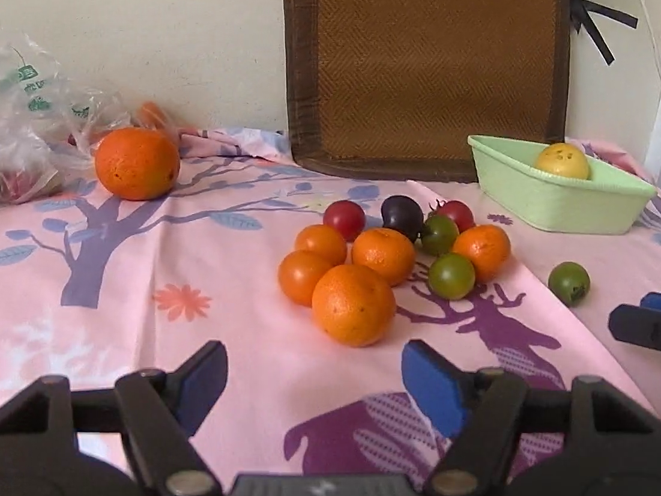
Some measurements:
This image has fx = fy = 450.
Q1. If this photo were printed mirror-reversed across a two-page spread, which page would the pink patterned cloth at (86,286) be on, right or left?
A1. right

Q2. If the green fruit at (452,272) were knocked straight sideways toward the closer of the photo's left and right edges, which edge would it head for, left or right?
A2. right

